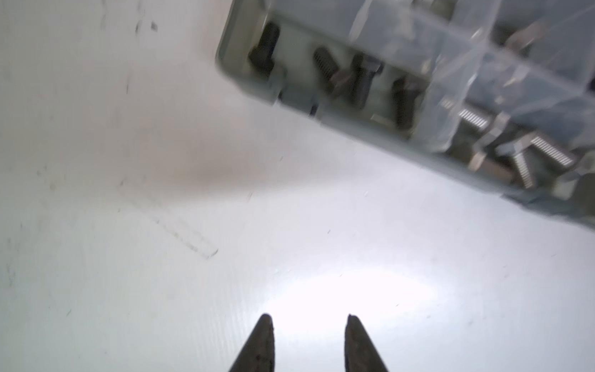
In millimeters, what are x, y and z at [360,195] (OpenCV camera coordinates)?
(54, 8, 200)

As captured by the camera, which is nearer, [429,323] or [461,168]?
[461,168]

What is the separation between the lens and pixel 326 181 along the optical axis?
0.199m

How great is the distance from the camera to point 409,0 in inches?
7.57

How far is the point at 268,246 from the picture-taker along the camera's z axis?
7.90 inches

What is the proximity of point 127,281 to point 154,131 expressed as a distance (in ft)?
0.378

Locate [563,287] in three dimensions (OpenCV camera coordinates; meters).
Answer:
(0.250, 0.089, 0.206)

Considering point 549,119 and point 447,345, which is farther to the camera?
point 447,345

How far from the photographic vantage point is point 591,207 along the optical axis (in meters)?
0.172

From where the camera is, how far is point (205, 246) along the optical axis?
0.656 feet

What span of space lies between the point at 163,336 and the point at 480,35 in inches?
12.11

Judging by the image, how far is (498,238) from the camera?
20.3 centimetres

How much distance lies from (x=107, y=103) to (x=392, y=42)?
0.217 m

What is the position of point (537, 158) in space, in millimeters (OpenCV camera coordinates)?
(206, -22, 193)

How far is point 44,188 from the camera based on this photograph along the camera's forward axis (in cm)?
19.7

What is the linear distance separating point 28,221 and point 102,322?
0.305ft

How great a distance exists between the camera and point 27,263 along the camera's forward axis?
19.8cm

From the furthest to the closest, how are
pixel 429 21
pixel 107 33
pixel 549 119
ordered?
pixel 107 33 → pixel 549 119 → pixel 429 21

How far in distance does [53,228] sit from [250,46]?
20.2 cm

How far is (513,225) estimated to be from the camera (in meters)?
0.203

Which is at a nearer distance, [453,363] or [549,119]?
[549,119]

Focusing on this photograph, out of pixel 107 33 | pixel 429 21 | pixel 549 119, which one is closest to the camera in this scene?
pixel 429 21

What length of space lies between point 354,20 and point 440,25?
5.3cm
